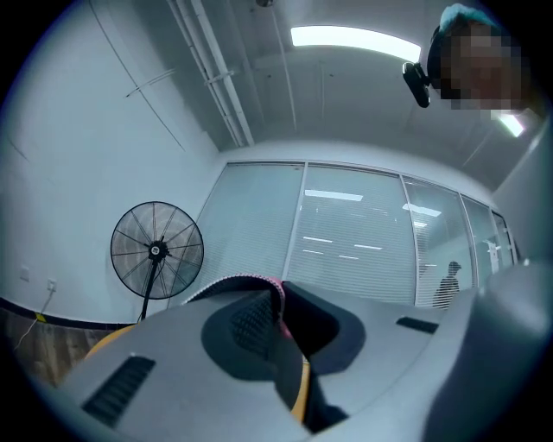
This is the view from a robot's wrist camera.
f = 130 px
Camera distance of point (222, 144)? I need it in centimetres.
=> 172.8 centimetres or so.
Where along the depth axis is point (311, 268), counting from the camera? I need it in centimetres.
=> Somewhere near 88.8 centimetres.
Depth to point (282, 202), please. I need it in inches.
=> I'd say 46.1 inches.
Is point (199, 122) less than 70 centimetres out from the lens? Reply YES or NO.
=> NO
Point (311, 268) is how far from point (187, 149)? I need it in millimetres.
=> Estimated: 1703 millimetres.
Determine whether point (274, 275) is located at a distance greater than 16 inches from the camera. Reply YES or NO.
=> YES
